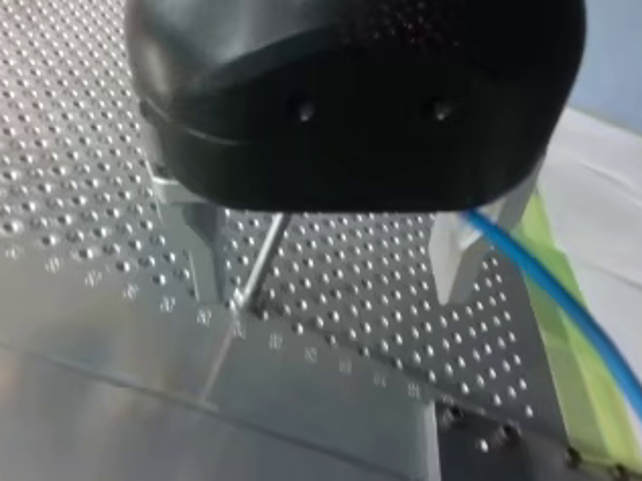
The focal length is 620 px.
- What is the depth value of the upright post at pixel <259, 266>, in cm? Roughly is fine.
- 33cm
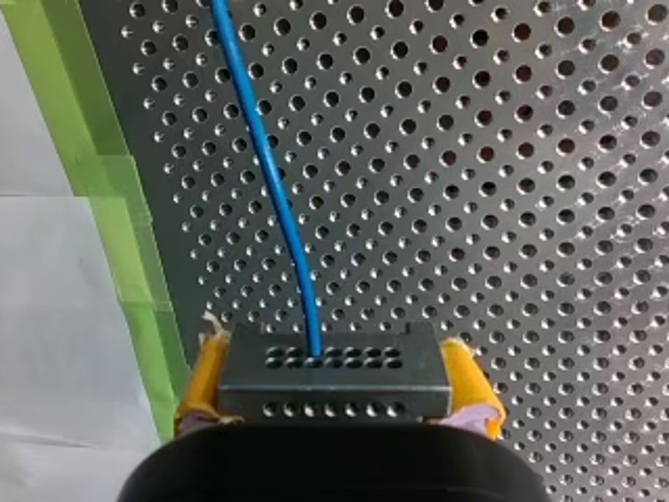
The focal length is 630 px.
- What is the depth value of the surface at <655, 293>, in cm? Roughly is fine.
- 37cm
